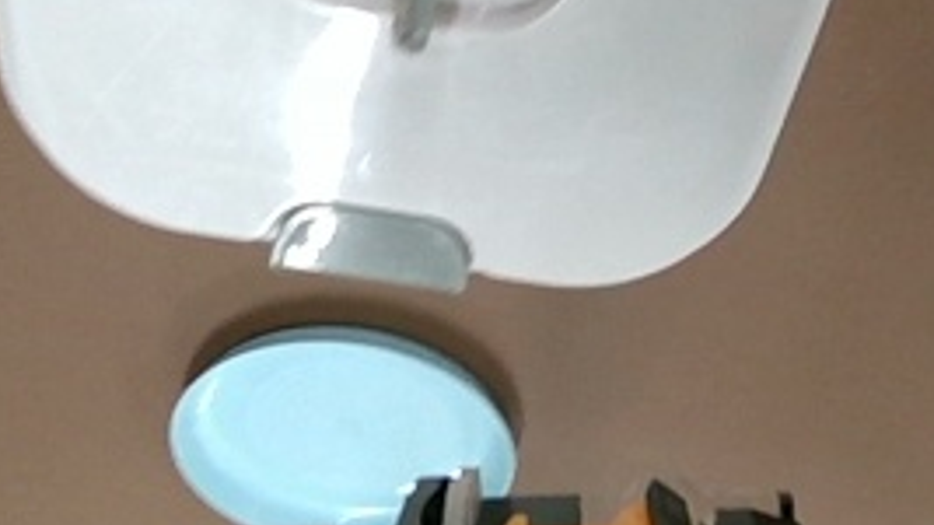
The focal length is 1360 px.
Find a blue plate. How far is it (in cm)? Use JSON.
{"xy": [313, 428], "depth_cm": 73.4}
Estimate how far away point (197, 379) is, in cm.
69.8
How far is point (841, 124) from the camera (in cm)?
60.6
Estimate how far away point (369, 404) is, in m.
0.719
